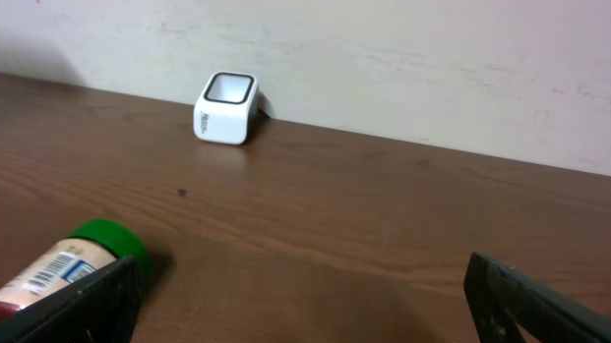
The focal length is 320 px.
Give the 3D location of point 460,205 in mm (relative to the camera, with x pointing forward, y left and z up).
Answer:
(430, -208, -46)

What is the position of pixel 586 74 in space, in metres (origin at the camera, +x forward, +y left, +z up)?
(0.480, -0.422, 0.146)

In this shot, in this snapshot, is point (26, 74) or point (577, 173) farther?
point (26, 74)

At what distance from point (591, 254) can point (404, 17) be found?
0.40 metres

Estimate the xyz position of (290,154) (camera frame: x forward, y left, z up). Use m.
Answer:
(0.507, 0.024, 0.027)

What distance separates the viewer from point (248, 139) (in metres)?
0.54

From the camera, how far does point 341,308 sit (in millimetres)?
278

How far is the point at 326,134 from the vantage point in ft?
1.92

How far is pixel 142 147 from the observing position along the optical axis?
0.48 m

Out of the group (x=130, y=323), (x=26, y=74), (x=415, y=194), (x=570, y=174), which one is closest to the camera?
(x=130, y=323)

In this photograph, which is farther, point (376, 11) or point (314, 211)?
point (376, 11)

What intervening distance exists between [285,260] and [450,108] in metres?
0.40

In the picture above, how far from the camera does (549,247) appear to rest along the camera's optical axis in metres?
0.38

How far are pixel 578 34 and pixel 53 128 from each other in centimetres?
81.4

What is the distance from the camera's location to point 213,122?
49.5cm

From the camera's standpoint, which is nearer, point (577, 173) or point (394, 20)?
point (394, 20)

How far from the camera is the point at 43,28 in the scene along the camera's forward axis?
63.4cm

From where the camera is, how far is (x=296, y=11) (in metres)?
0.52

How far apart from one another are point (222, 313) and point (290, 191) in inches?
7.44

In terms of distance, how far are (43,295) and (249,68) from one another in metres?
0.48

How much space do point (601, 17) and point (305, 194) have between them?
478 mm

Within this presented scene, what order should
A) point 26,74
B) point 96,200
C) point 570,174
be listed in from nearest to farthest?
point 96,200 → point 570,174 → point 26,74

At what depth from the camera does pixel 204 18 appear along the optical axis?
0.56 m
